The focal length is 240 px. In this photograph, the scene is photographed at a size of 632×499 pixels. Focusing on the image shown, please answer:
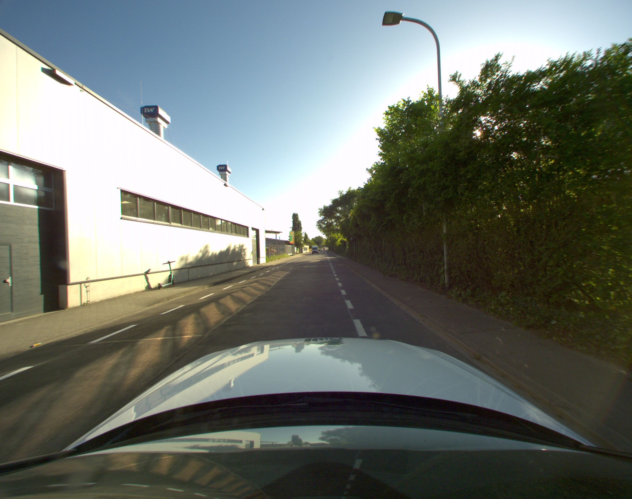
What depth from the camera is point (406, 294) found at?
7.26 metres

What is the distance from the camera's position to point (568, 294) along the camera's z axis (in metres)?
4.60

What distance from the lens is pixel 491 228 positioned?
526 cm

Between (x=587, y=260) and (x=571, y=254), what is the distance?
0.27 meters

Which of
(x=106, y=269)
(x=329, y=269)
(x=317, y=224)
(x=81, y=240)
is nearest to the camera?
(x=81, y=240)

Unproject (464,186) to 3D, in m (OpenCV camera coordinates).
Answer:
(3.50, -1.48, 5.76)

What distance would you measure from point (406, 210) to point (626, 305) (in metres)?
6.33

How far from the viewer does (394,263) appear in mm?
12735

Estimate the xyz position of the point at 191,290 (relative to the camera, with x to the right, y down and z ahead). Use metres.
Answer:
(-5.73, 1.87, 10.52)

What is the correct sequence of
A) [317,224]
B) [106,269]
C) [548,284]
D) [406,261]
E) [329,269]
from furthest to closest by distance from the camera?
[317,224] → [329,269] → [406,261] → [106,269] → [548,284]

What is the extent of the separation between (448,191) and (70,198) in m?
11.3

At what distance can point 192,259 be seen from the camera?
1429 cm

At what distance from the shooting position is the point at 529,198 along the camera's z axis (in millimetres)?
4355

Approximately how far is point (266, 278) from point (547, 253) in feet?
35.5

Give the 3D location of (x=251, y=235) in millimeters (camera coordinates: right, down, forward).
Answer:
(-7671, -1336, 26546)

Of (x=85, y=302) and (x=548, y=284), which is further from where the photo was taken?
(x=85, y=302)

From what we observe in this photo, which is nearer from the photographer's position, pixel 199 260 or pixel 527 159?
pixel 527 159

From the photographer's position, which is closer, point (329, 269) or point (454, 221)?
point (454, 221)

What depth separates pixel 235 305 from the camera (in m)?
6.51

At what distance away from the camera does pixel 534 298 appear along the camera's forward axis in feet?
14.7

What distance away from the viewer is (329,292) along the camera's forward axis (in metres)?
7.75

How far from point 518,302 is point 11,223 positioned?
12.3m

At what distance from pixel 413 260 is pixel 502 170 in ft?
17.3
